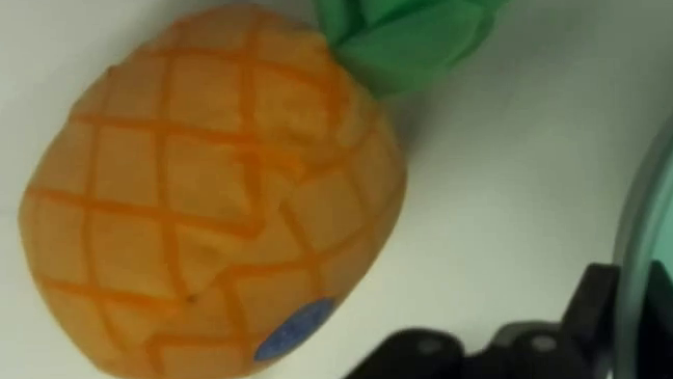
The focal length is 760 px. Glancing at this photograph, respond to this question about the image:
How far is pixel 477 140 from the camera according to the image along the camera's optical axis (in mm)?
233

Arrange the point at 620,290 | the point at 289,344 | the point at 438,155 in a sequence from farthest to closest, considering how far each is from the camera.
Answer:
the point at 438,155 > the point at 289,344 > the point at 620,290

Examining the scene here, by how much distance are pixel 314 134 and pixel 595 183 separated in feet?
0.34

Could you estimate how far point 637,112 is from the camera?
22.5 cm

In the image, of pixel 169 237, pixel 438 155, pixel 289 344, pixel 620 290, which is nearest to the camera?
pixel 620 290

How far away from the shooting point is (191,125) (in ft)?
0.56

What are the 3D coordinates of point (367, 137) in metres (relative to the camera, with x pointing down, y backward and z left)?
(-0.013, -0.186, -0.008)

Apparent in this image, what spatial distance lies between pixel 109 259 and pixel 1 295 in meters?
0.11

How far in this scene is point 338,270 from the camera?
0.596 feet

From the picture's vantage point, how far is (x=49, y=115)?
24.7cm

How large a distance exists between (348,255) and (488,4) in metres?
0.07

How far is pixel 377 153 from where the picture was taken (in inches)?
7.45

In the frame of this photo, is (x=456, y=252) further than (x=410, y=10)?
Yes

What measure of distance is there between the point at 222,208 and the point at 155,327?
30 mm

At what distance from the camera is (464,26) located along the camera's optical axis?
0.17 metres

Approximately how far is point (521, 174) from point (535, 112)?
0.02m

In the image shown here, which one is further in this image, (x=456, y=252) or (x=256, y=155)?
(x=456, y=252)

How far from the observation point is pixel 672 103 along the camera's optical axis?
222 mm

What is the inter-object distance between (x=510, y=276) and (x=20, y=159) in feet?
0.51

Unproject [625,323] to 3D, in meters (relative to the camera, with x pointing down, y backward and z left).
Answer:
(0.025, -0.136, -0.054)

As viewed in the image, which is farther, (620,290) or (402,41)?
(402,41)

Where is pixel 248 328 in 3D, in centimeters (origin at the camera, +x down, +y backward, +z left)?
(3.1, -17.7, 1.9)

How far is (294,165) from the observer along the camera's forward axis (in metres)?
0.17
